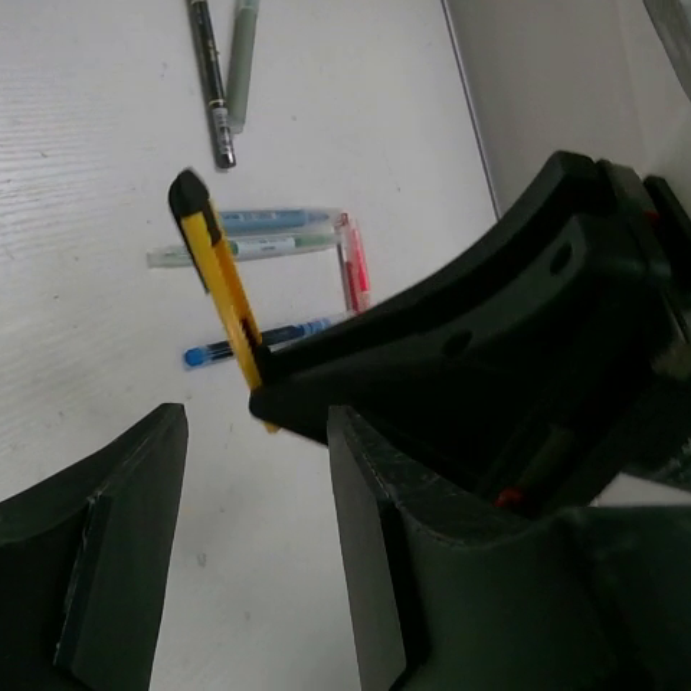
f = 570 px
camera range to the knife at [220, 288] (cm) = 18
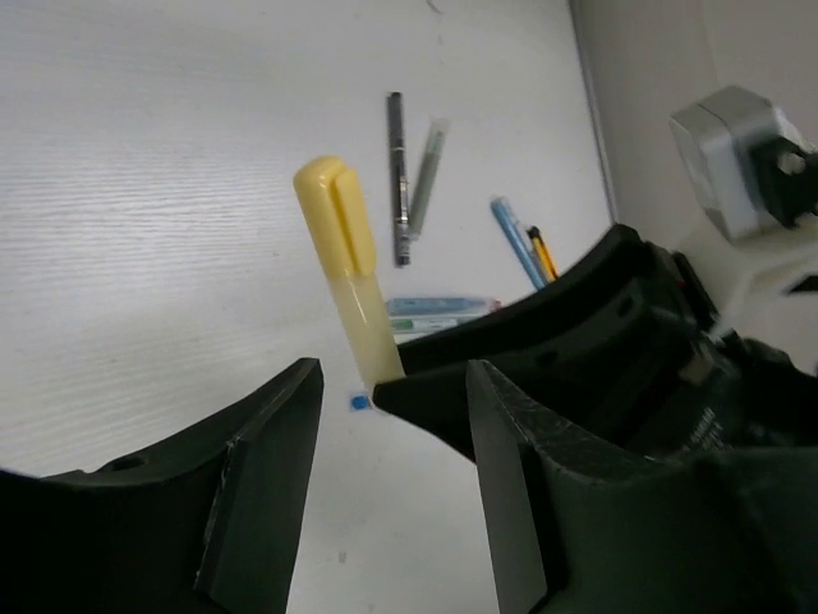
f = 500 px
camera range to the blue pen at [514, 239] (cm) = 49
